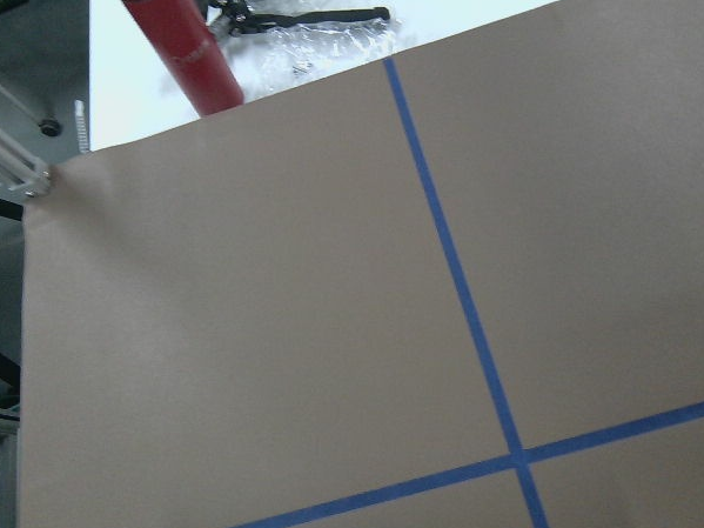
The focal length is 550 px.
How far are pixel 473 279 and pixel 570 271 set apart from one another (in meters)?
0.076

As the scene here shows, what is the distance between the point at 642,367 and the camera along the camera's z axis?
397 millimetres

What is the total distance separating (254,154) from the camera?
1.766 ft

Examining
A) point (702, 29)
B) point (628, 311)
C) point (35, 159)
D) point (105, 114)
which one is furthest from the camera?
point (105, 114)

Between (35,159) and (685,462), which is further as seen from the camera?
(35,159)

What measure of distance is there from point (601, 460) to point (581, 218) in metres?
0.188

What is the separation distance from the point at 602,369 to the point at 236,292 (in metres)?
0.302

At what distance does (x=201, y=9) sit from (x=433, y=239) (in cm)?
48.0

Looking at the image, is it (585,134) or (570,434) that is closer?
(570,434)

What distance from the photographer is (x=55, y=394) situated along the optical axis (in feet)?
1.569

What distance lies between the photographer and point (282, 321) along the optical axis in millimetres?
464

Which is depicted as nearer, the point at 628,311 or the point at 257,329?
the point at 628,311

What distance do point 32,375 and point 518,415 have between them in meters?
0.419

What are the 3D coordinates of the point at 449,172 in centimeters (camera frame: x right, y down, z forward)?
(8.7, -8.2, 48.9)

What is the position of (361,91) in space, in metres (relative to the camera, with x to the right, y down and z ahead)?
(0.009, -0.171, 0.543)

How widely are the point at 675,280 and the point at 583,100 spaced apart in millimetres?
180

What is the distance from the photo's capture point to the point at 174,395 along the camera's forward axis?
0.457 meters

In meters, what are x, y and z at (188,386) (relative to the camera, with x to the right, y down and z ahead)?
(-0.137, 0.103, 0.458)

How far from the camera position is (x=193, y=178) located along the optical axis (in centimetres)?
54.1

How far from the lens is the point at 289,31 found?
28.12 inches

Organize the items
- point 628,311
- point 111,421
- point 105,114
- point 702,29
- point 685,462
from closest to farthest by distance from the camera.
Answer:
1. point 685,462
2. point 628,311
3. point 111,421
4. point 702,29
5. point 105,114

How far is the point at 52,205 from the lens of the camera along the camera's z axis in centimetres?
56.0

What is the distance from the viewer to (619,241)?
1.429 feet
